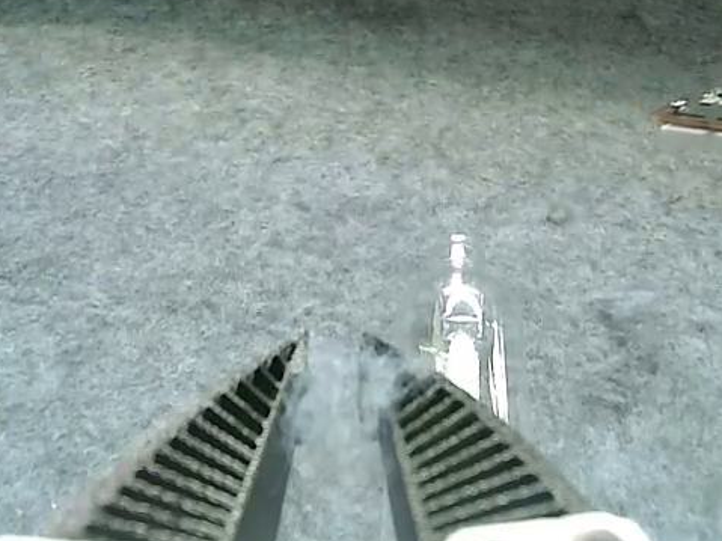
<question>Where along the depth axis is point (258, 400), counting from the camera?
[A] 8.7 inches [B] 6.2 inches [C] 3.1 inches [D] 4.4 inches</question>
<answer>D</answer>
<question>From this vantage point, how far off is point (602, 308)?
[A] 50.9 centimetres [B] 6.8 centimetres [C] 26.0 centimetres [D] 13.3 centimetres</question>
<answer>C</answer>
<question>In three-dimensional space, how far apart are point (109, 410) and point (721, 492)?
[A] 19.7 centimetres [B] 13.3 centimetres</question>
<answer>A</answer>
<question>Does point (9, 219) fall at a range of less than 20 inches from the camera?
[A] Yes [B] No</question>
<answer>A</answer>
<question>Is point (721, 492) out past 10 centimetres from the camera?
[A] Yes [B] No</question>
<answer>A</answer>
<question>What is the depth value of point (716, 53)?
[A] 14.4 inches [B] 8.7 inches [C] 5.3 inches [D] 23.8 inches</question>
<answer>A</answer>
